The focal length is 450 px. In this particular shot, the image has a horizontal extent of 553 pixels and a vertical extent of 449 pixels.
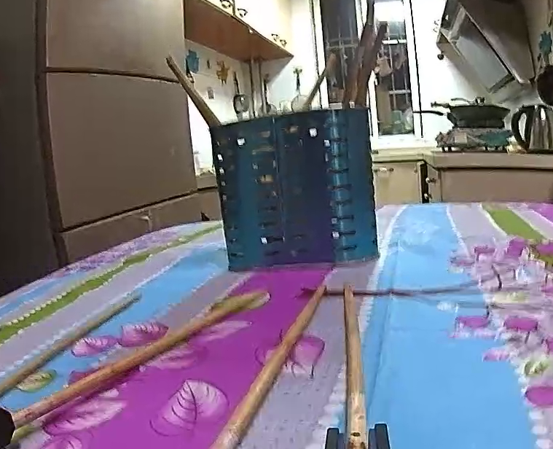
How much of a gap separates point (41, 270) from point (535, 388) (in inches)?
39.78

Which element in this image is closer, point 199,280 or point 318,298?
point 318,298

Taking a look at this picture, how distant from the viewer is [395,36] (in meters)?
3.358

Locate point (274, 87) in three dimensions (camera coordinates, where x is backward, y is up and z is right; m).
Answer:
(-3.540, 1.119, -0.047)

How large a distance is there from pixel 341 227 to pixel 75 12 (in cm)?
89.0

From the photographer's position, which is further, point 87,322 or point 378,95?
point 378,95

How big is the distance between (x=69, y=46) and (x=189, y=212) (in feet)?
2.031

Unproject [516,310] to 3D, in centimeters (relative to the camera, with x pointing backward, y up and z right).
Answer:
(-23.1, -4.6, 13.9)

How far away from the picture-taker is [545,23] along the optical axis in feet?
5.282

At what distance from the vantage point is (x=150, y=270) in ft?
1.615

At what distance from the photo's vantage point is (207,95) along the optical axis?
2870 mm

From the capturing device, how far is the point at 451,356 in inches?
7.49

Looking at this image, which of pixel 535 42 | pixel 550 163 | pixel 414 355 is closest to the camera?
pixel 414 355

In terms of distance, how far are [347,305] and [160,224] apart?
0.977m

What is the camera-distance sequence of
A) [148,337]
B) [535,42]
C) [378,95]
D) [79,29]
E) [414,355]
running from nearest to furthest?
1. [414,355]
2. [148,337]
3. [79,29]
4. [535,42]
5. [378,95]

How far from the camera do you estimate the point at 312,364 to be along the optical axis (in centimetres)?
20.6

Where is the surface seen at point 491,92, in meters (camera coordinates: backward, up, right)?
(-2.457, 0.871, 1.257)

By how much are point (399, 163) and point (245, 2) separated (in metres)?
1.466

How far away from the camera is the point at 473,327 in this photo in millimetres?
219

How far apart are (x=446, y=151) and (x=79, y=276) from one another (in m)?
1.902

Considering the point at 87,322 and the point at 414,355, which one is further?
the point at 87,322

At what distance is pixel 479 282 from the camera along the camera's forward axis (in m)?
0.291

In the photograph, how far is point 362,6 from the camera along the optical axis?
336.8cm
